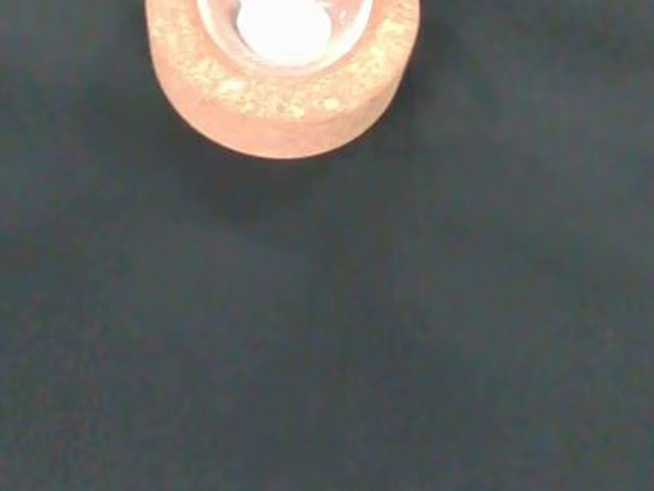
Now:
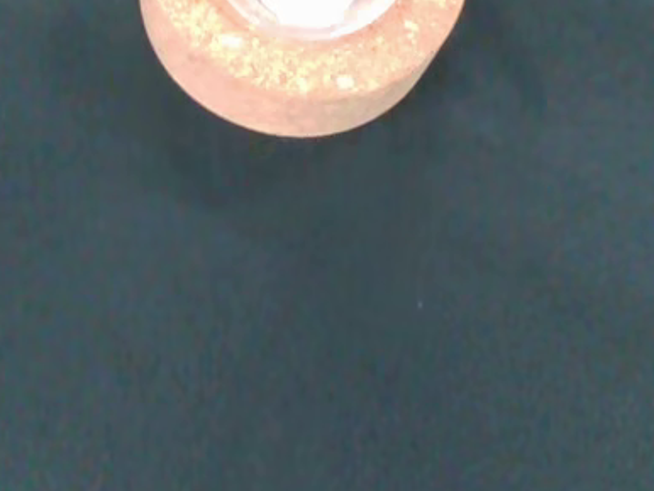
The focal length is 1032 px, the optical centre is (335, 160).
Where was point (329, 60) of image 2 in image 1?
[315, 88]
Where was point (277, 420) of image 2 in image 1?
[315, 392]
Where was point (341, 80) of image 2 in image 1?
[327, 103]
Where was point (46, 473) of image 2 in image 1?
[133, 459]
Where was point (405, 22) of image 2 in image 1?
[373, 49]
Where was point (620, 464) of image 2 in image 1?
[607, 389]
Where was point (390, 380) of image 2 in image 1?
[405, 346]
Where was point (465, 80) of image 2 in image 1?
[431, 92]
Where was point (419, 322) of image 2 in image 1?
[422, 296]
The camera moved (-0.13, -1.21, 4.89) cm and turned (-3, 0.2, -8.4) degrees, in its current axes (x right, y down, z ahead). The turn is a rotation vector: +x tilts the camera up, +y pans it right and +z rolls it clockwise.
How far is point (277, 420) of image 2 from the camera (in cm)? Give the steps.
In image 1: (315, 392)
Lens distortion: small
Without the rotation = (315, 392) rotated by (3, -0.2, 8.4) degrees = (282, 330)
Parallax in y = 330 - 420 = -90 px
Pixels from centre = 330 - 160 = 170 px
Depth = (focal length · move down - pixels from centre · move ahead) / parallax = (1032 · (-1.21) - 170 · 4.89) / (-90) = (-1248.72 - 831.3) / (-90) = -2080.02 / (-90) = 23.1 cm
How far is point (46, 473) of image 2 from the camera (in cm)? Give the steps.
In image 1: (133, 459)
Lens distortion: small
Without the rotation = (133, 459) rotated by (3, -0.2, 8.4) degrees = (95, 369)
Parallax in y = 369 - 473 = -104 px
Pixels from centre = 369 - 160 = 209 px
Depth = (focal length · move down - pixels from centre · move ahead) / parallax = (1032 · (-1.21) - 209 · 4.89) / (-104) = (-1248.72 - 1022.01) / (-104) = -2270.73 / (-104) = 21.8 cm
